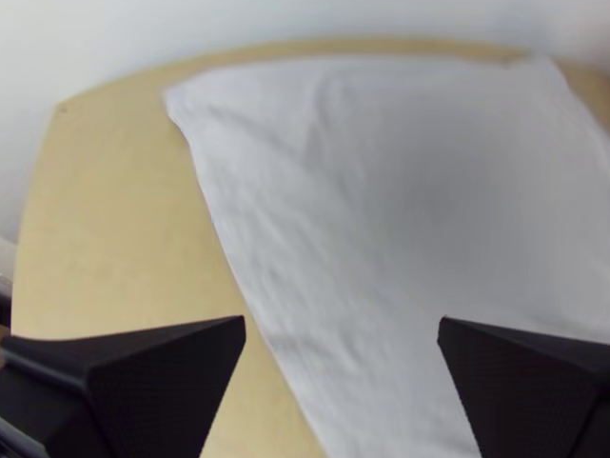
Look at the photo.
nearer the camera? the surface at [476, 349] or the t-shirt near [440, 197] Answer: the surface at [476, 349]
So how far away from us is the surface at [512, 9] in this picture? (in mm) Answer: 414 millimeters
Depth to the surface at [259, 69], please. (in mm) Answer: 395 millimeters
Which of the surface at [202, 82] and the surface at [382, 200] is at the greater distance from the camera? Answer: the surface at [202, 82]
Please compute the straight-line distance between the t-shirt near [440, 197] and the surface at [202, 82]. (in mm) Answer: 323 millimeters
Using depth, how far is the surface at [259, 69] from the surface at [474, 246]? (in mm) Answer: 337 millimeters
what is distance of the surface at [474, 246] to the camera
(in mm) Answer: 284 millimeters
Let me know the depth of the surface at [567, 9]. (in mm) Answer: 395 millimeters
